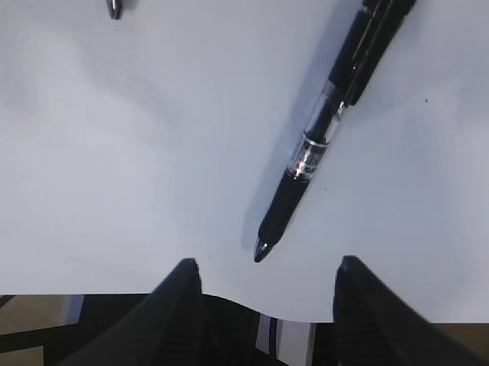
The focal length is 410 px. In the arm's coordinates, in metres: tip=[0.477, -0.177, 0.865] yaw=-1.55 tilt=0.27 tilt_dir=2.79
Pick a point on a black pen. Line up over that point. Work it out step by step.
Black pen: pixel (379, 17)
Where the gripper would land: (278, 142)
Offset right in the picture ≈ 0.032 m
Offset up in the picture ≈ 0.053 m
Picture right, in the arm's axes = (cos(yaw), sin(yaw)) = (cos(-1.55), sin(-1.55)) = (0.021, -1.000)
Picture up, in the arm's axes = (-sin(yaw), cos(yaw)) = (1.000, 0.021)
Move = offset right × picture right + offset up × picture up = 0.032 × (0.021, -1.000) + 0.053 × (1.000, 0.021) = (0.054, -0.031) m
Goal = tip + move = (0.477, -0.177) + (0.054, -0.031) = (0.531, -0.208) m
Distance to move = √(0.054² + (-0.031)²) = 0.062 m
Lined up before the move (within 0.02 m)? 0.062 ≥ 0.02, so no
